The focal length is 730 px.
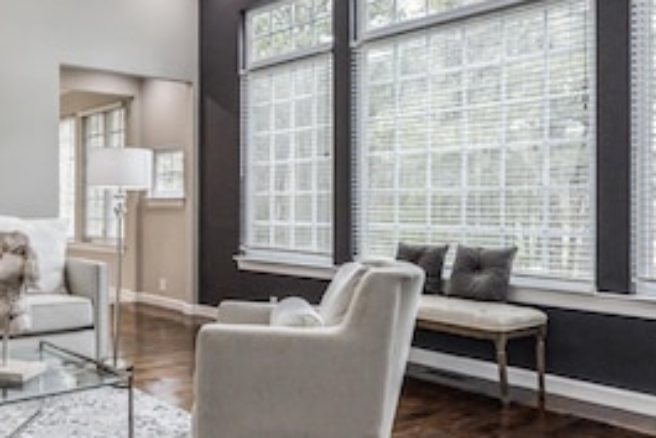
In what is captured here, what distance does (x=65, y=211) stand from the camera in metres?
8.09

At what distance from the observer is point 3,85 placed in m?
5.26

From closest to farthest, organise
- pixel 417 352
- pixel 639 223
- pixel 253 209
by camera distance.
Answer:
pixel 639 223, pixel 417 352, pixel 253 209

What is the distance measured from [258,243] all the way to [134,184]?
66.5 inches

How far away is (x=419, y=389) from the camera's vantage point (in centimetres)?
470

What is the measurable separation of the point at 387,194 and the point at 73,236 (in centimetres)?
421

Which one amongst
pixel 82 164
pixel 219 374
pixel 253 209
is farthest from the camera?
pixel 82 164

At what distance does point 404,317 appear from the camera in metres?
3.14

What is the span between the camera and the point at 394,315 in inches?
117

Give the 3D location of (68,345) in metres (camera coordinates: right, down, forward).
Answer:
(-1.62, 0.78, 4.44)

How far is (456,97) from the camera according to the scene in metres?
4.95

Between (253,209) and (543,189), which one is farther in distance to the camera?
(253,209)

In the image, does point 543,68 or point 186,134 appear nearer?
point 543,68

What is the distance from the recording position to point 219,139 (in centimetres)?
671

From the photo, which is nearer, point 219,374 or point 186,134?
point 219,374

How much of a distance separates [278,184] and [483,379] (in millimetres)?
2355

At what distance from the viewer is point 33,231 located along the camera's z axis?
4.60 meters

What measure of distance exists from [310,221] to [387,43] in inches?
62.3

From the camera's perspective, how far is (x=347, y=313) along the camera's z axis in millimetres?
3001

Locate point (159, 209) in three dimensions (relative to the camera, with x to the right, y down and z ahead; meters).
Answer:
(-1.73, -0.10, 7.28)

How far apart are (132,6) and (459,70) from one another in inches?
116

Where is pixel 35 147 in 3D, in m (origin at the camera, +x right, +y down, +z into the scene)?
(-2.32, -0.56, 5.48)

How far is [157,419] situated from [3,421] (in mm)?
777
